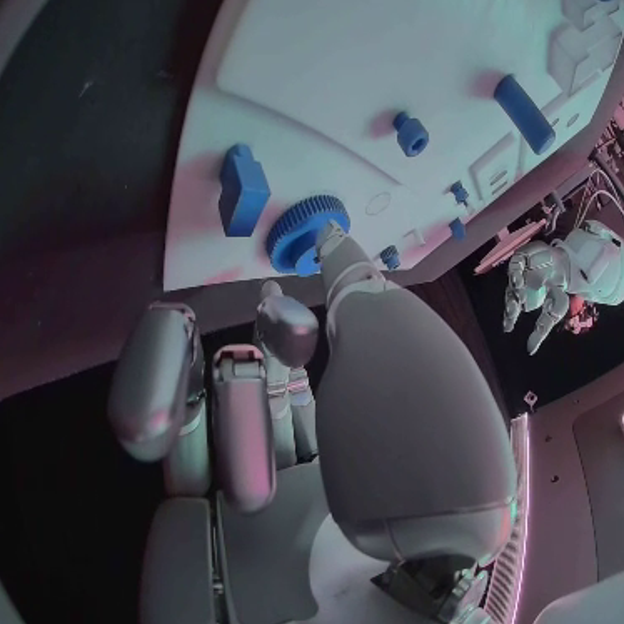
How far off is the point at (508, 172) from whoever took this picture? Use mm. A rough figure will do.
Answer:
185 millimetres
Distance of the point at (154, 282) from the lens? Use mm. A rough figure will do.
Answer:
135 millimetres
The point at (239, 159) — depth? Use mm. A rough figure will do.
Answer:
79 millimetres
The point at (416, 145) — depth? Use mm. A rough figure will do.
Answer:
88 millimetres
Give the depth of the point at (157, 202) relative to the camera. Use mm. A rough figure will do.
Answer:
94 millimetres
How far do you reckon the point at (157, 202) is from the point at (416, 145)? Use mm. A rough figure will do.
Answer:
126 millimetres
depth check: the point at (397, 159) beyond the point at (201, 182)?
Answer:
yep
